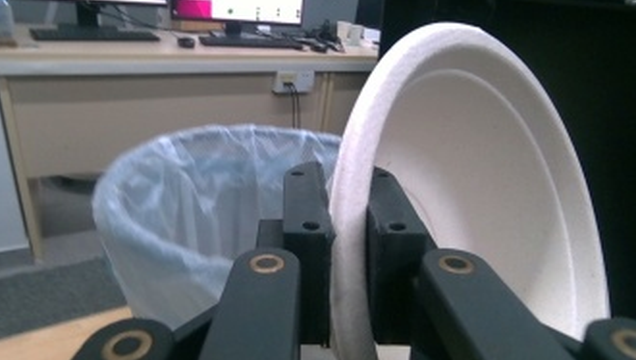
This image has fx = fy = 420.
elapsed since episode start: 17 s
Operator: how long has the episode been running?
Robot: 17 seconds
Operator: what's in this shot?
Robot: A dark gripper holds a white bowl by its rim near a bin with a clear liner, with a desk, monitors and keyboards behind.
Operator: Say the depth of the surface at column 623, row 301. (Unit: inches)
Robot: 49.7
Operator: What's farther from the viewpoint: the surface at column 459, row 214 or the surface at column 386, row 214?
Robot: surface at column 459, row 214
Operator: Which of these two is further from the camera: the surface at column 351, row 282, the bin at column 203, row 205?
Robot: bin at column 203, row 205
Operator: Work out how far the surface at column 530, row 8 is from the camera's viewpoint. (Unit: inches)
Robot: 54.6
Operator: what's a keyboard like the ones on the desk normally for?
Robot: It's used for typing text and commands into a computer.
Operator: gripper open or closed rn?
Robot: Closed on the bowl's rim
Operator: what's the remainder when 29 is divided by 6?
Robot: The remainder is 5.
